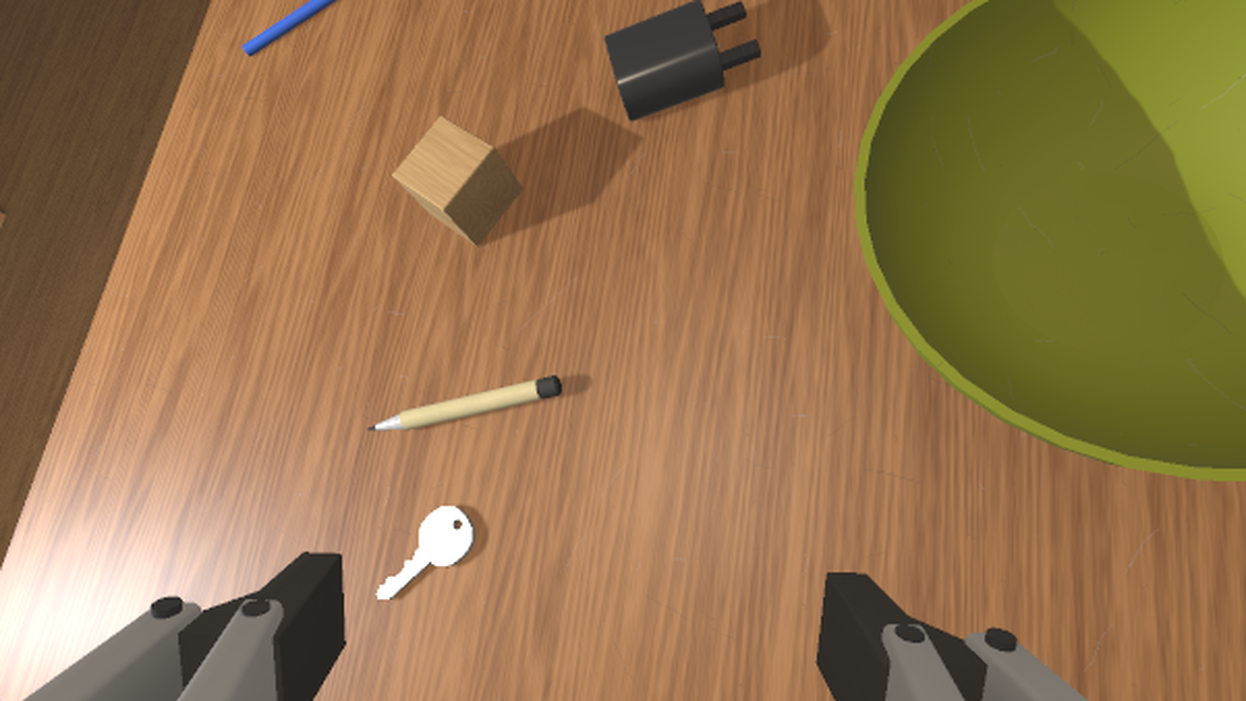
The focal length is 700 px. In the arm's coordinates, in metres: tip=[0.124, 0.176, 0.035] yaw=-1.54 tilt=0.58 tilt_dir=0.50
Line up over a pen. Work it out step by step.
Pen: at (473, 405)
Going straight down, the gripper lands at: (674, 601)
Offset right in the picture ~ -0.080 m
Offset up in the picture ~ 0.072 m
Picture right, in the arm's axes = (cos(yaw), sin(yaw)) = (cos(-1.54), sin(-1.54)) = (0.031, -1.000)
Picture up, in the arm's axes = (-sin(yaw), cos(yaw)) = (1.000, 0.031)
Move = offset right * picture right + offset up * picture up = -0.080 * (0.031, -1.000) + 0.072 * (1.000, 0.031) = (0.070, 0.082) m
Target = tip + move = (0.124, 0.176) + (0.070, 0.082) = (0.194, 0.258) m
Length of the move = sqrt(0.070**2 + 0.082**2) = 0.108 m
Already lined up (within 0.02 m)? 0.108 >= 0.02, so no
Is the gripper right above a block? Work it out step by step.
Block: at (459, 179)
Going straight down, the gripper lands at: (674, 601)
Offset right in the picture ~ -0.083 m
Offset up in the picture ~ 0.163 m
Picture right, in the arm's axes = (cos(yaw), sin(yaw)) = (cos(-1.54), sin(-1.54)) = (0.031, -1.000)
Picture up, in the arm's axes = (-sin(yaw), cos(yaw)) = (1.000, 0.031)
Move = offset right * picture right + offset up * picture up = -0.083 * (0.031, -1.000) + 0.163 * (1.000, 0.031) = (0.160, 0.088) m
Target = tip + move = (0.124, 0.176) + (0.160, 0.088) = (0.284, 0.264) m
Length of the move = sqrt(0.160**2 + 0.088**2) = 0.183 m
Lined up (within 0.02 m)? 0.183 >= 0.02, so no
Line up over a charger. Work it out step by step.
Charger: at (674, 57)
Going straight down, the gripper lands at: (674, 601)
Offset right in the picture ~ 0.006 m
Offset up in the picture ~ 0.212 m
Picture right, in the arm's axes = (cos(yaw), sin(yaw)) = (cos(-1.54), sin(-1.54)) = (0.031, -1.000)
Picture up, in the arm's axes = (-sin(yaw), cos(yaw)) = (1.000, 0.031)
Move = offset right * picture right + offset up * picture up = 0.006 * (0.031, -1.000) + 0.212 * (1.000, 0.031) = (0.212, 0.001) m
Target = tip + move = (0.124, 0.176) + (0.212, 0.001) = (0.336, 0.177) m
Length of the move = sqrt(0.212**2 + 0.001**2) = 0.212 m
Already lined up (within 0.02 m)? 0.212 >= 0.02, so no
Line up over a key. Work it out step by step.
Key: at (434, 548)
Going straight down, the gripper lands at: (674, 601)
Offset right in the picture ~ -0.095 m
Offset up in the picture ~ 0.016 m
Picture right, in the arm's axes = (cos(yaw), sin(yaw)) = (cos(-1.54), sin(-1.54)) = (0.031, -1.000)
Picture up, in the arm's axes = (-sin(yaw), cos(yaw)) = (1.000, 0.031)
Move = offset right * picture right + offset up * picture up = -0.095 * (0.031, -1.000) + 0.016 * (1.000, 0.031) = (0.013, 0.095) m
Target = tip + move = (0.124, 0.176) + (0.013, 0.095) = (0.137, 0.271) m
Length of the move = sqrt(0.013**2 + 0.095**2) = 0.096 m
Already lined up (within 0.02 m)? 0.096 >= 0.02, so no
